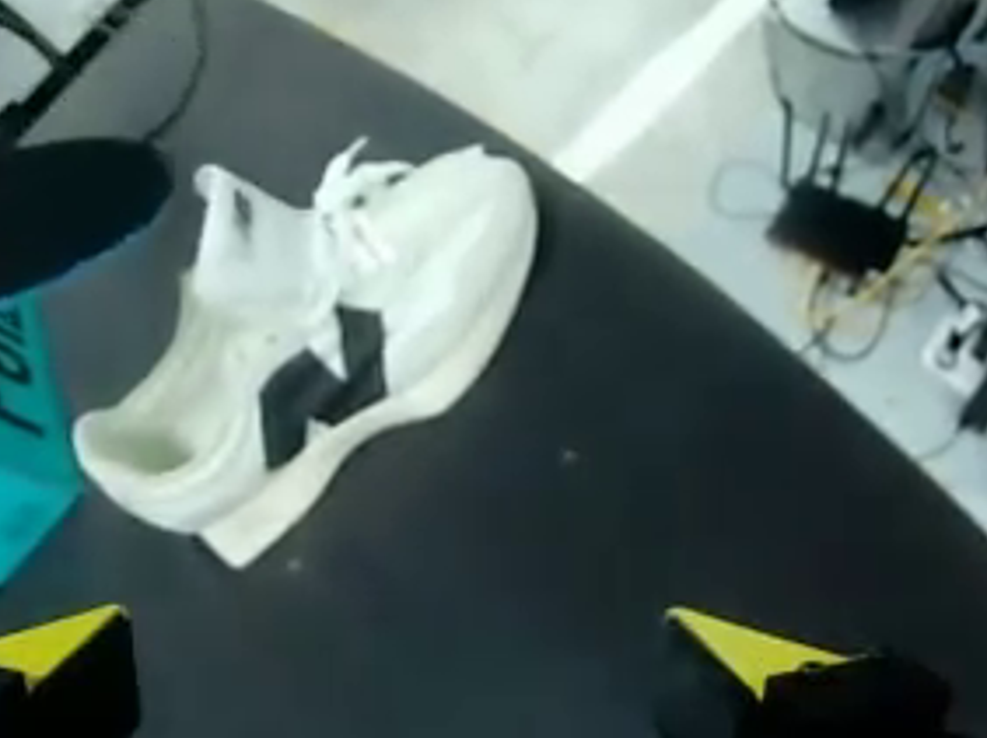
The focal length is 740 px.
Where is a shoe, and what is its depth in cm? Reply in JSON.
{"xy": [341, 320], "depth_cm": 36.8}
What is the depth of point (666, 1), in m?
1.49
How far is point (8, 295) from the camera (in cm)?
25.5
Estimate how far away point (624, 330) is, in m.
0.37
